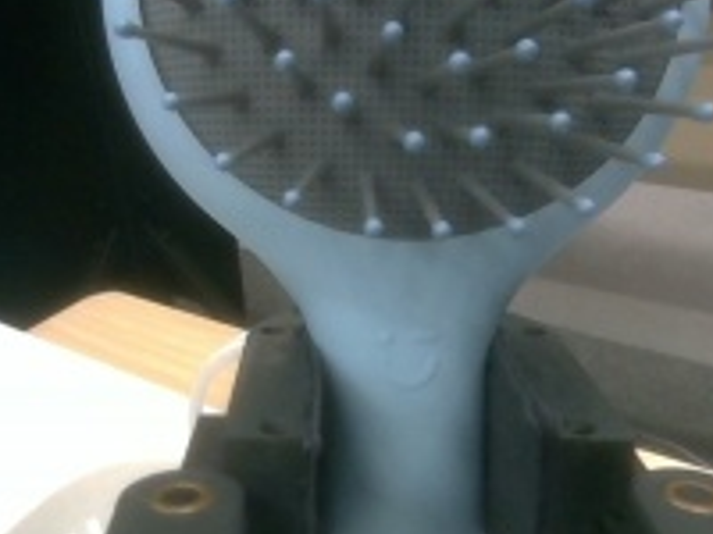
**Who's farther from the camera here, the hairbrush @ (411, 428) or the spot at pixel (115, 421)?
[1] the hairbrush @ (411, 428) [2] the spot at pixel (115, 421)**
2

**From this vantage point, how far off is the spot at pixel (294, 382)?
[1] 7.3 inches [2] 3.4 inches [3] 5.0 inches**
2

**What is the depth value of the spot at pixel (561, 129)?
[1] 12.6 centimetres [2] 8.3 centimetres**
2

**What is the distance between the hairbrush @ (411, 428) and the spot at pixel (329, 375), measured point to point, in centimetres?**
1.1 centimetres.

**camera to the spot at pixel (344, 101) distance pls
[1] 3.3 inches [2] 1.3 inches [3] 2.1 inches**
1

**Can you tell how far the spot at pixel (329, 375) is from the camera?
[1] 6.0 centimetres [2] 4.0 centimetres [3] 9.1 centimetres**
3

